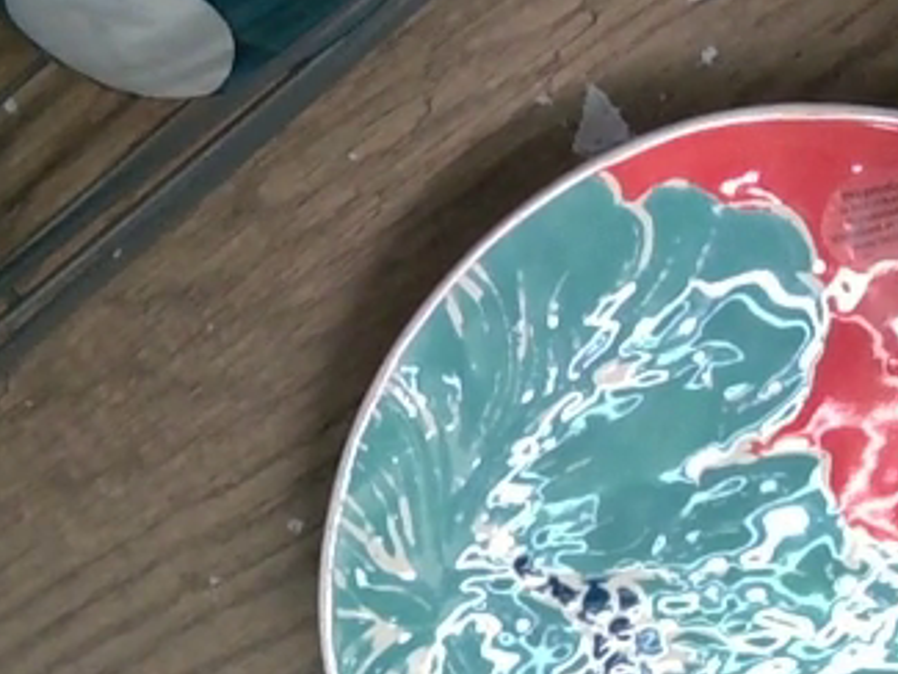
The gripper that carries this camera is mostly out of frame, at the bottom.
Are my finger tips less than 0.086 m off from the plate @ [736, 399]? No
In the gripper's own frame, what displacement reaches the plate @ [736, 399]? Right: 0.072 m, down: 0.061 m and forward: 0.143 m
